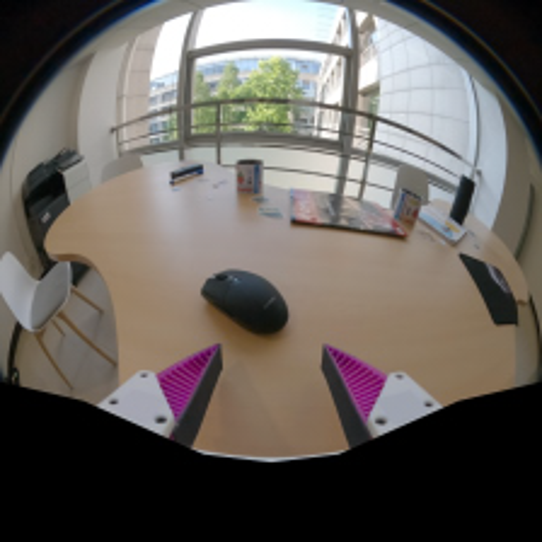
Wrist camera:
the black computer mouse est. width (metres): 0.05
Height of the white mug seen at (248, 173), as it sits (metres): 0.08
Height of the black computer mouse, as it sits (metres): 0.04
